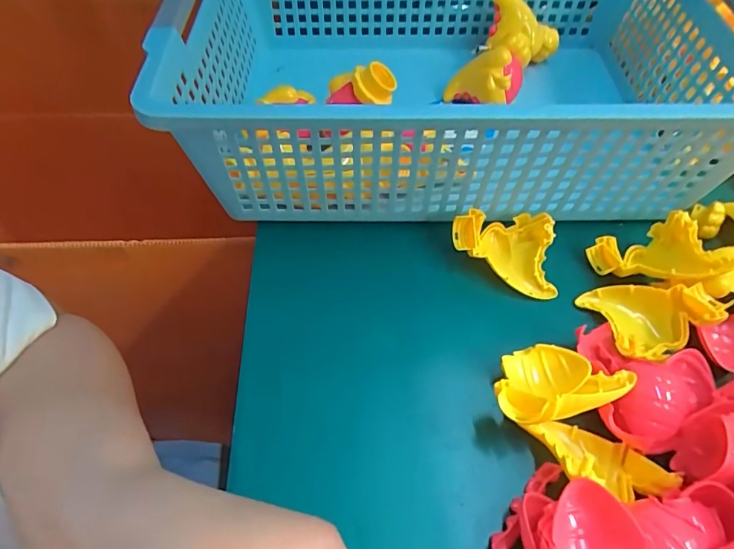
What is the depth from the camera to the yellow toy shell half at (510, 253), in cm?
32.8
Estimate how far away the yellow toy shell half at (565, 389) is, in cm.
26.7
